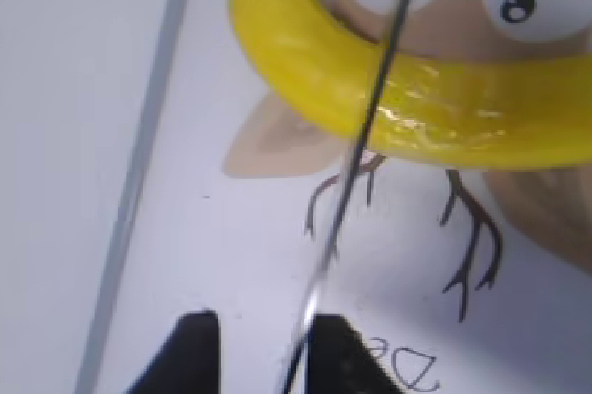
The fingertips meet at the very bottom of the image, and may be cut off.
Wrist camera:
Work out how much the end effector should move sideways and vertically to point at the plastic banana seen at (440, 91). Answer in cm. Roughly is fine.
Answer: right by 6; up by 1
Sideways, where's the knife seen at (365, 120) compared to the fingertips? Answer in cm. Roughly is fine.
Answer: right by 3
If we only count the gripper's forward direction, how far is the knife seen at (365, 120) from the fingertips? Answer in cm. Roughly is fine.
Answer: 13
